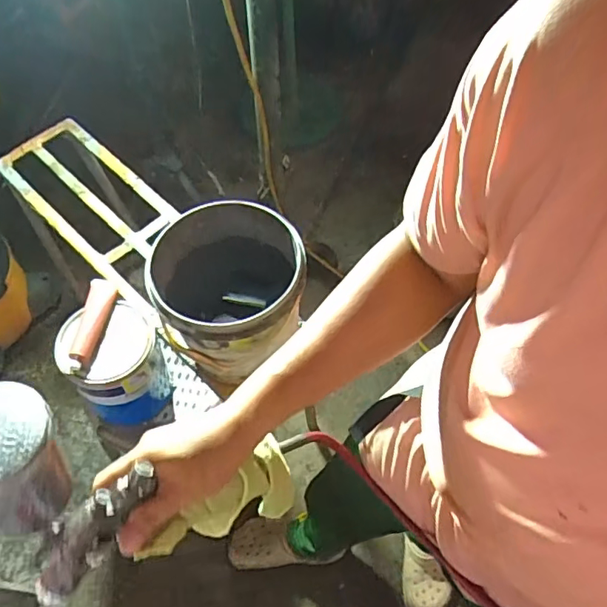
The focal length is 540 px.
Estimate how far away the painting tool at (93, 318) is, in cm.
93.4
